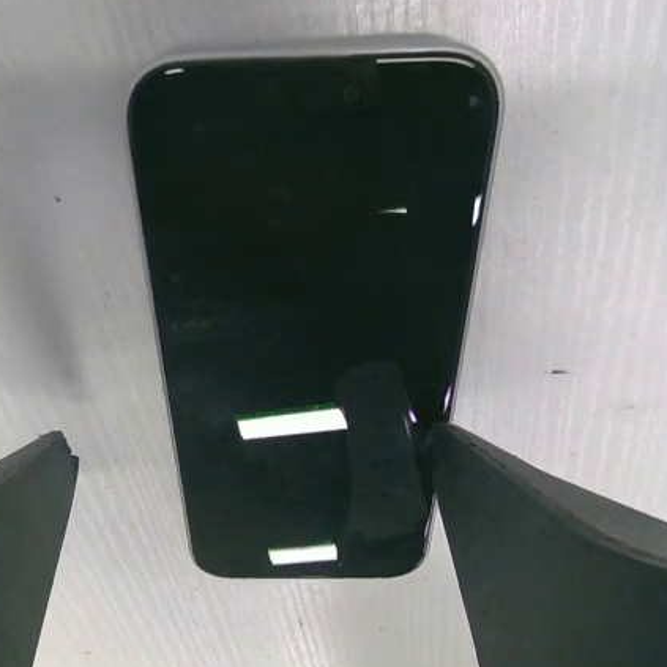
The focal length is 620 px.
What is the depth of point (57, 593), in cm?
20.5
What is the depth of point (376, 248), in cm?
13.3
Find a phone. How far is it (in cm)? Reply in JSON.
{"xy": [313, 177], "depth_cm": 12.4}
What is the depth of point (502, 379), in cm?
15.6
